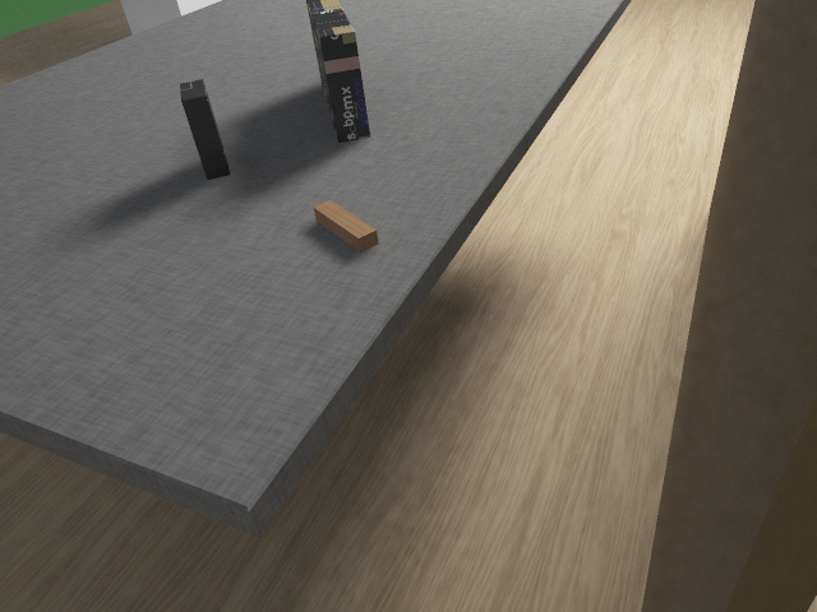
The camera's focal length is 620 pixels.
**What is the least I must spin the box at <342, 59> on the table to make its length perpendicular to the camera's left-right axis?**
7 deg

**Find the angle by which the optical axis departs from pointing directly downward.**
53 deg

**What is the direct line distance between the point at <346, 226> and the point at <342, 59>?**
25.5 centimeters

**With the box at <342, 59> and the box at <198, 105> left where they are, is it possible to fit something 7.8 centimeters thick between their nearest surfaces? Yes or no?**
Yes

